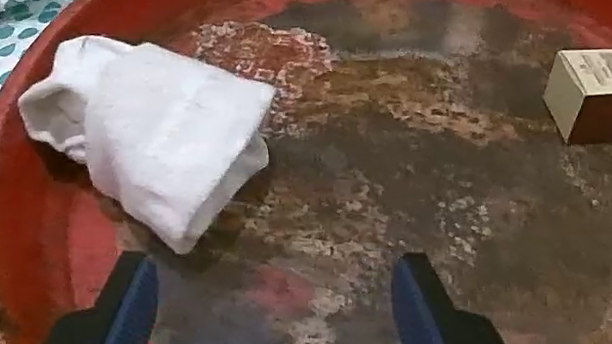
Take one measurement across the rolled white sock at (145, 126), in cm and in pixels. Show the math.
Real size ≈ 5.4 cm
Opposite edges: (96, 189), (198, 60)
Apparent size = sqrt((198 - 96)^2 + (189 - 60)^2) = 164 px
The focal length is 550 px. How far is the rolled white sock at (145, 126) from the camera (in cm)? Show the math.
Depth = focal length * real size / apparent size = 550 * 5.4 / 164 = 18.1 cm
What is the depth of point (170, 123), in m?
0.165
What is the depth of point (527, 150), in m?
0.206
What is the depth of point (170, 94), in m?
0.170
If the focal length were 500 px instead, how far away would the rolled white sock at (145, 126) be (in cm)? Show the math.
Depth = focal length * real size / apparent size = 500 * 5.4 / 164 = 16.5 cm
